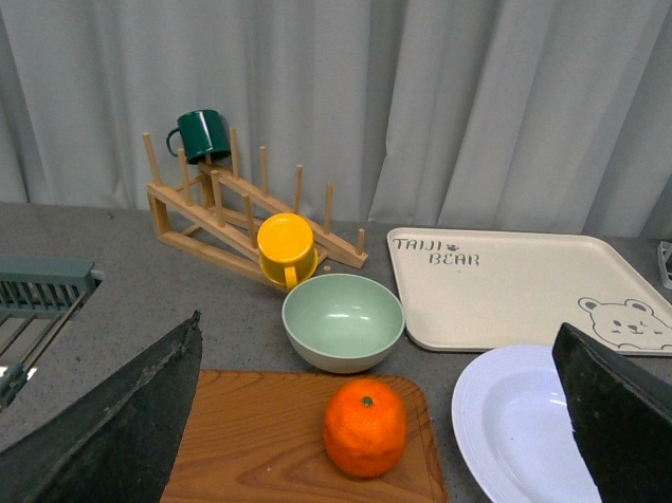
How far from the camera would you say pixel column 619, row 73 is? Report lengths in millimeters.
614 mm.
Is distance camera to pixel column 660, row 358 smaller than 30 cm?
No.
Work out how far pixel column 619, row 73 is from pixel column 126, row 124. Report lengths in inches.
29.8 in.
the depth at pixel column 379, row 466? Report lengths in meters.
0.331 m.
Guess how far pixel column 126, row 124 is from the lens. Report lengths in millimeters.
683 mm.
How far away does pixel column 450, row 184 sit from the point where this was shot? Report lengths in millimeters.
712 mm.
